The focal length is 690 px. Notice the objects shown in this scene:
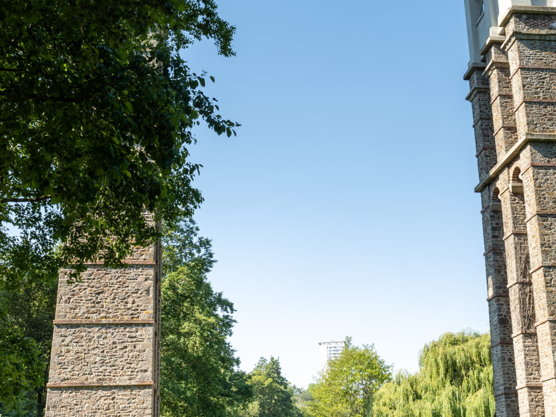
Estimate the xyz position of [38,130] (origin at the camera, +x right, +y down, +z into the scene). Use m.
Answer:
(-2.21, -0.73, 6.53)

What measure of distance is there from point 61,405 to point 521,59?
11715 millimetres

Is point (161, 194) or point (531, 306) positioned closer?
point (161, 194)

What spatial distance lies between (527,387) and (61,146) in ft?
38.5

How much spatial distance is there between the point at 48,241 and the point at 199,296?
1250 cm

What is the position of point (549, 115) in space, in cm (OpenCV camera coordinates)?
(596, -205, 1469)

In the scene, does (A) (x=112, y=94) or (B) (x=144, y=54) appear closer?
(A) (x=112, y=94)

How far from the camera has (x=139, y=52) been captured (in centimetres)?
698

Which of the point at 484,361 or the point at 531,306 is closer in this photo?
the point at 531,306

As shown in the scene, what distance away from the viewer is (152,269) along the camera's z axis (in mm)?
11884

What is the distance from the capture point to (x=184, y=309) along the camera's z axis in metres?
21.2

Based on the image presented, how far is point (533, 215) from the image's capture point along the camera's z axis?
14.0 metres

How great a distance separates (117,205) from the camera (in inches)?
312

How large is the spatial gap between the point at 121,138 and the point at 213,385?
15.3m

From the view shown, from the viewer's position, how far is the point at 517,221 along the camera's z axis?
1582cm

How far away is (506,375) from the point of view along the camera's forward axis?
15691 millimetres

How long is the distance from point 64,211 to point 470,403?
49.3 feet

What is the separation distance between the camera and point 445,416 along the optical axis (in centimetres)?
1935

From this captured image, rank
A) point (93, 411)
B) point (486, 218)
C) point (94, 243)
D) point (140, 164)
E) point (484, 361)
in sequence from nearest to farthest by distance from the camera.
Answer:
point (140, 164) < point (94, 243) < point (93, 411) < point (486, 218) < point (484, 361)

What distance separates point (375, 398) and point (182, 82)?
2105cm

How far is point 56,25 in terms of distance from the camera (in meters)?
5.94

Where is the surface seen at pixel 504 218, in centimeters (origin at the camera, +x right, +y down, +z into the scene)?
(546, 24, 1623)

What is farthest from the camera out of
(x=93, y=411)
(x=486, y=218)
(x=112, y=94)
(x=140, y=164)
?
(x=486, y=218)
